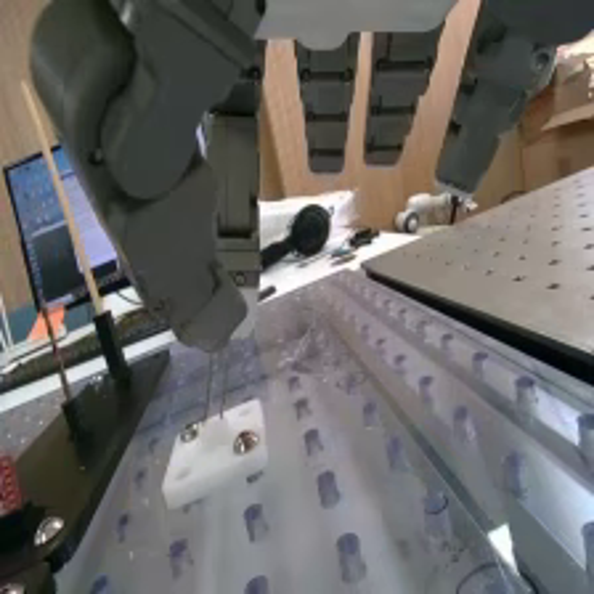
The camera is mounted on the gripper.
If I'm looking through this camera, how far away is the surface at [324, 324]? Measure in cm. 25.2 cm
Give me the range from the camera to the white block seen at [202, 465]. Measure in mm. 137 mm
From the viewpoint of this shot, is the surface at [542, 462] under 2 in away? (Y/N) N
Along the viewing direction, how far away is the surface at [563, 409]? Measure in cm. 11.1 cm
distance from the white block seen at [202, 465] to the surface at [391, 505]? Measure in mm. 72 mm
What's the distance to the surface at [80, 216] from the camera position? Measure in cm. 96.6 cm
